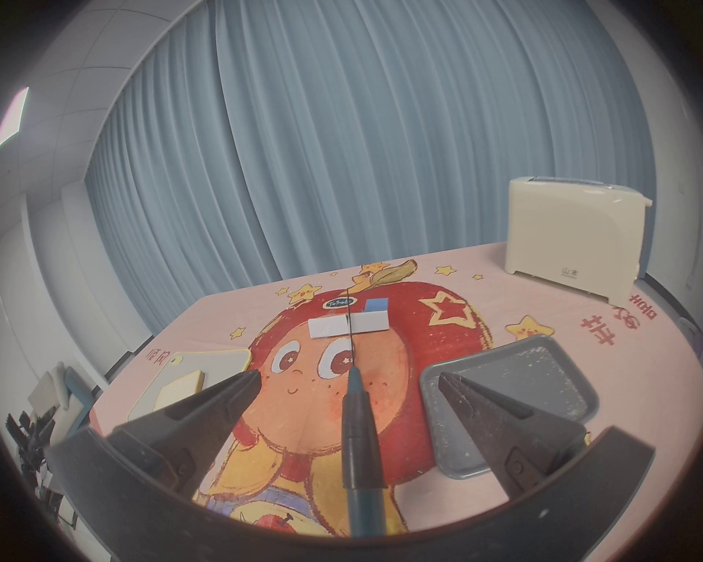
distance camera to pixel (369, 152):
75.0cm
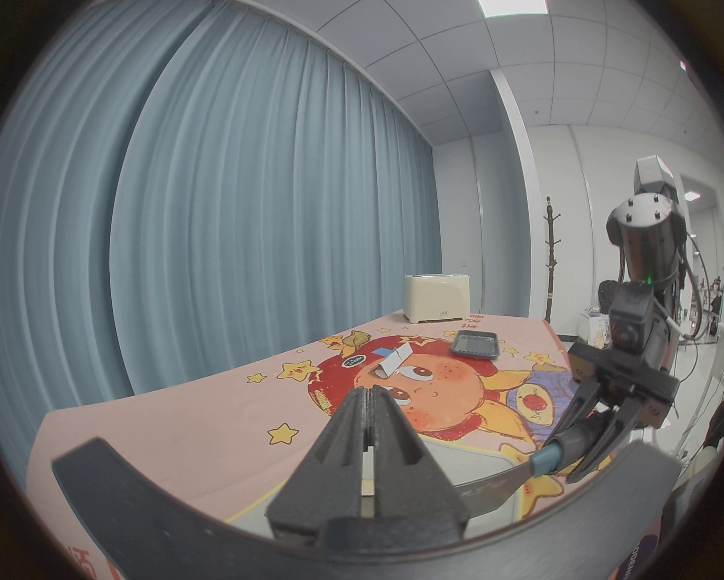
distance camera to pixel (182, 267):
60.7cm
